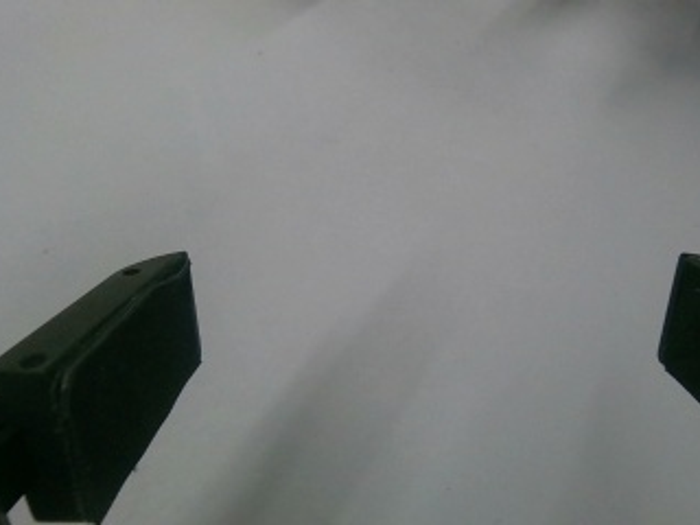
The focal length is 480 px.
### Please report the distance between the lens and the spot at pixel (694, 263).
~3.2 inches.

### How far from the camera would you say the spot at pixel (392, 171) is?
~7.8 inches.

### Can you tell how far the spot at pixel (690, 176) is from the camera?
~8.7 inches.

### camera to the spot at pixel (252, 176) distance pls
~7.4 inches.

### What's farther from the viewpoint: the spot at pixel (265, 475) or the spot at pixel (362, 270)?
The spot at pixel (362, 270).

